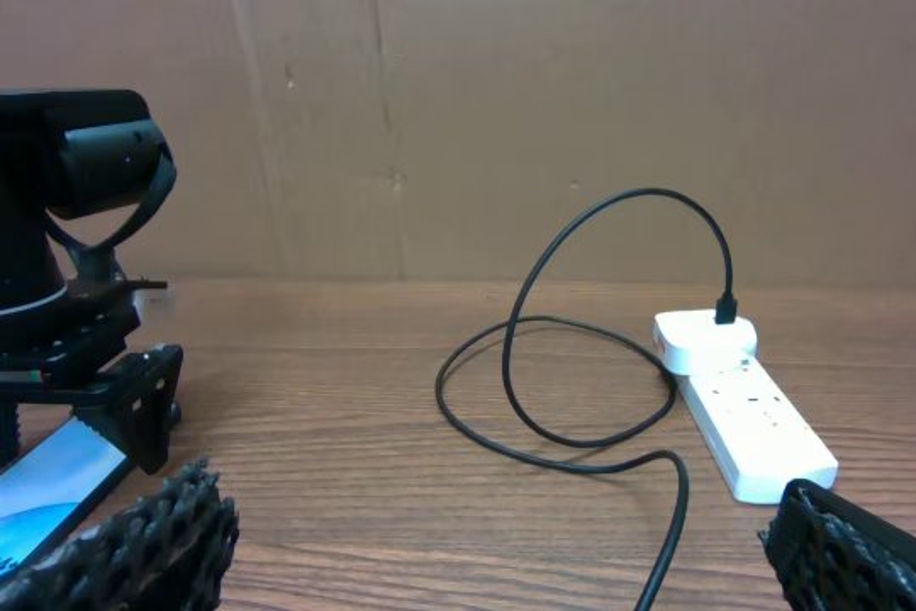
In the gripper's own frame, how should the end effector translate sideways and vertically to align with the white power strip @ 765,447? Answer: 158mm to the right; 153mm down.
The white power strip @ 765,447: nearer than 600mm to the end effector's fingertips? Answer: Yep.
